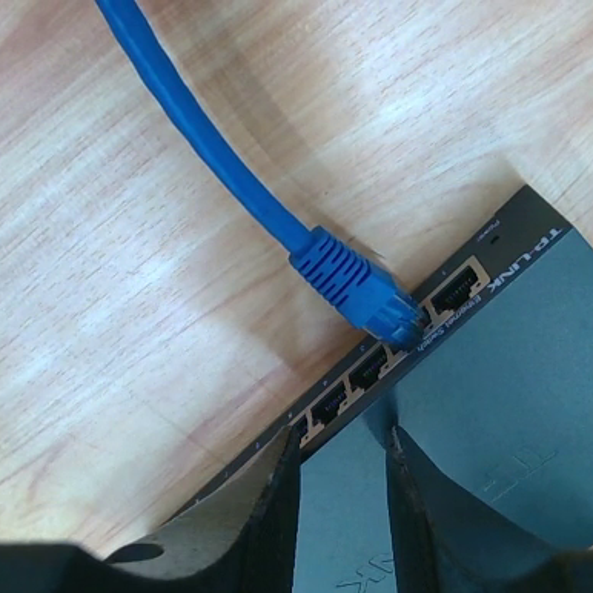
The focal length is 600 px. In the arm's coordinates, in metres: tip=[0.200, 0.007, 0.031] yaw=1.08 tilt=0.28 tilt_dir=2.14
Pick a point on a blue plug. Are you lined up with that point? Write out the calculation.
Blue plug: at (352, 288)
Spot straight below the gripper: (343, 447)
Offset right in the picture ≈ 0.002 m
Offset up in the picture ≈ 0.040 m
Picture right, in the arm's axes = (cos(yaw), sin(yaw)) = (cos(1.08), sin(1.08)) = (0.471, 0.882)
Picture up, in the arm's axes = (-sin(yaw), cos(yaw)) = (-0.882, 0.471)
Move = offset right * picture right + offset up * picture up = 0.002 * (0.471, 0.882) + 0.040 * (-0.882, 0.471) = (-0.034, 0.021) m
New position = tip + move = (0.200, 0.007) + (-0.034, 0.021) = (0.166, 0.028) m
Length of the move = sqrt((-0.034)^2 + 0.021^2) = 0.040 m
Lined up (within 0.02 m)? 0.040 >= 0.02, so no
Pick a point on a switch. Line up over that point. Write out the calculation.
Switch: at (555, 384)
Spot straight below the gripper: (343, 447)
Offset right in the picture ≈ 0.052 m
Offset up in the picture ≈ 0.015 m
Picture right, in the arm's axes = (cos(yaw), sin(yaw)) = (cos(1.08), sin(1.08)) = (0.471, 0.882)
Picture up, in the arm's axes = (-sin(yaw), cos(yaw)) = (-0.882, 0.471)
Move = offset right * picture right + offset up * picture up = 0.052 * (0.471, 0.882) + 0.015 * (-0.882, 0.471) = (0.011, 0.053) m
New position = tip + move = (0.200, 0.007) + (0.011, 0.053) = (0.211, 0.060) m
Length of the move = sqrt(0.011^2 + 0.053^2) = 0.054 m
Already lined up (within 0.02 m)? 0.054 >= 0.02, so no
